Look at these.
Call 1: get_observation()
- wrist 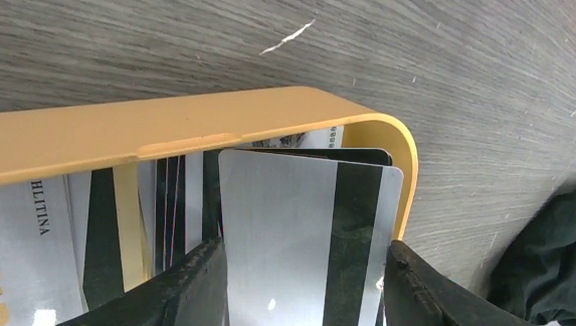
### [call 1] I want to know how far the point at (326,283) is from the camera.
around 142mm

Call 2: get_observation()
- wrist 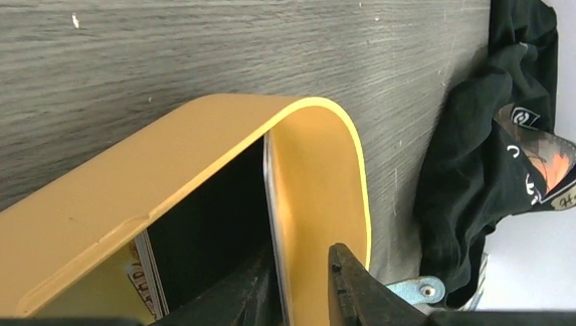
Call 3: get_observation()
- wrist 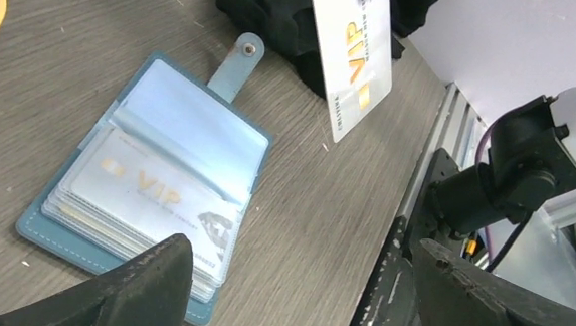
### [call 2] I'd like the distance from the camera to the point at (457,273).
around 305mm

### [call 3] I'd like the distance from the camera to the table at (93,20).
around 289mm

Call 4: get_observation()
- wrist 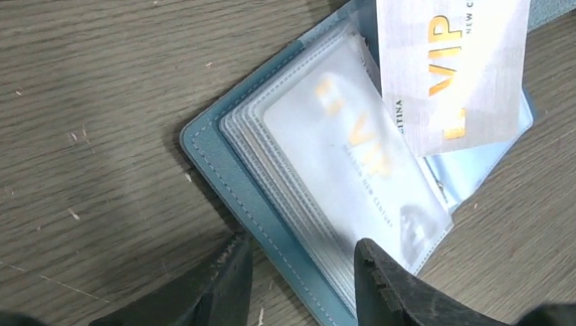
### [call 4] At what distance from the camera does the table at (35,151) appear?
around 121mm

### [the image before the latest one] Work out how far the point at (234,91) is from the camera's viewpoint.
around 333mm

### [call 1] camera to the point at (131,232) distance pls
around 123mm

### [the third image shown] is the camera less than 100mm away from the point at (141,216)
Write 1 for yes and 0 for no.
0

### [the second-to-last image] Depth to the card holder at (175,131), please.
around 275mm

